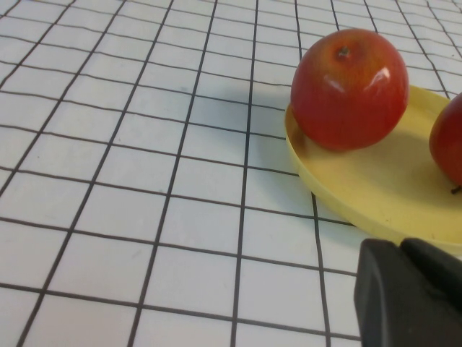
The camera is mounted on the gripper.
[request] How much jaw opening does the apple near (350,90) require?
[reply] 78 millimeters
